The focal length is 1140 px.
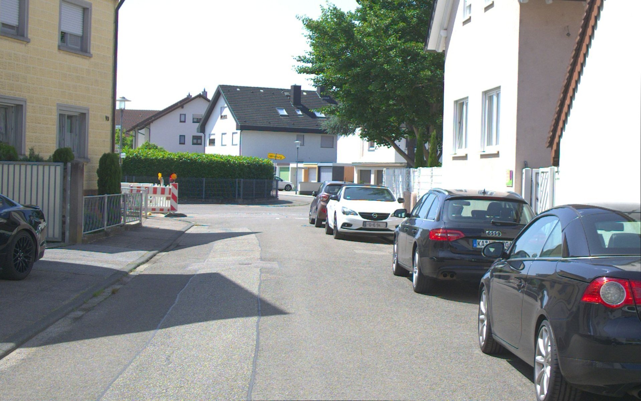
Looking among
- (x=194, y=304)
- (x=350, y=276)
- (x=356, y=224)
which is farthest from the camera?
(x=356, y=224)

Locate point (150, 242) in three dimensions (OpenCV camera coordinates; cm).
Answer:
(-380, 104, 2586)

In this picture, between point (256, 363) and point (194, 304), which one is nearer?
point (256, 363)

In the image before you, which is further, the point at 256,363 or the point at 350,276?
the point at 350,276

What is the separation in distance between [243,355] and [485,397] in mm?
2345

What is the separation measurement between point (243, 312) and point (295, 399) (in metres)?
5.04

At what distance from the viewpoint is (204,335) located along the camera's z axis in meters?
11.0

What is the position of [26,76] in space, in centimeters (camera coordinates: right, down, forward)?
(-704, -286, 2759)

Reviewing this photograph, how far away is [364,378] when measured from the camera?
8.79m

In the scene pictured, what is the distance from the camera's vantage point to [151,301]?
14599mm

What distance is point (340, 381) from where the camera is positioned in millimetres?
8602

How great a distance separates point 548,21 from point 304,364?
1405cm

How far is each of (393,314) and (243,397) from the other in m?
5.25

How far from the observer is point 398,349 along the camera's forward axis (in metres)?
10.3

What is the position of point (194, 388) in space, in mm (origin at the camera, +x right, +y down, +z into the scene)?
(-891, 1373, 8242)

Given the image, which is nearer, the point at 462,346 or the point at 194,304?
the point at 462,346

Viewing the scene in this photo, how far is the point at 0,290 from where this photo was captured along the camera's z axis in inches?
569

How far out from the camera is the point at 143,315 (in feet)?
42.4

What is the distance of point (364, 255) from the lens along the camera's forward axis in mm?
23225

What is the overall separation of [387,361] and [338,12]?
2841 centimetres

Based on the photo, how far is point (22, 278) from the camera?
15.6 metres

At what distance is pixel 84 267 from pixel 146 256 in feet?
11.4

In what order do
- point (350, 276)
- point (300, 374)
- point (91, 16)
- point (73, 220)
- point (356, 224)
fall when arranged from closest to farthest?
point (300, 374), point (350, 276), point (73, 220), point (356, 224), point (91, 16)
